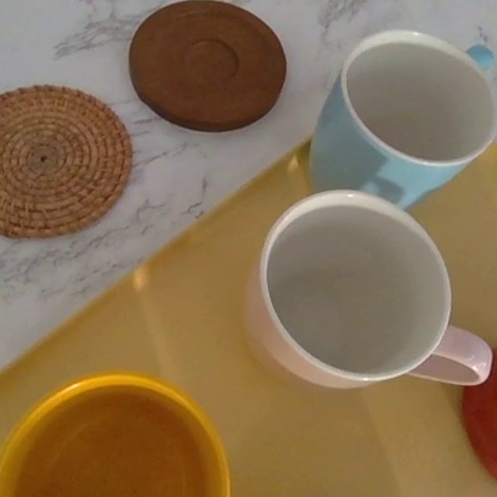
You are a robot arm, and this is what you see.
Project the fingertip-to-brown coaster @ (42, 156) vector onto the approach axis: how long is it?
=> The approach-axis offset between the TCP and the brown coaster @ (42, 156) is 240 mm.
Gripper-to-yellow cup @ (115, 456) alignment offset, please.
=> To line the gripper up with the yellow cup @ (115, 456), it should move 61 mm to the left and 173 mm down.
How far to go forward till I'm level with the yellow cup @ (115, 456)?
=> Only counting the approach direction, the yellow cup @ (115, 456) is forward of the fingertip plane by 102 mm.
